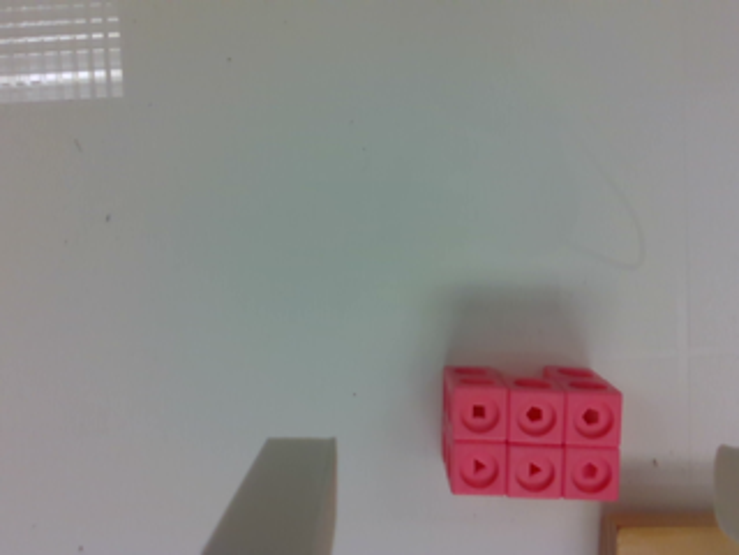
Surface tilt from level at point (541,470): 10 degrees
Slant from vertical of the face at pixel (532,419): 88 degrees
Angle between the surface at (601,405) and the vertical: 71 degrees
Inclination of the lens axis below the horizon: 86 degrees
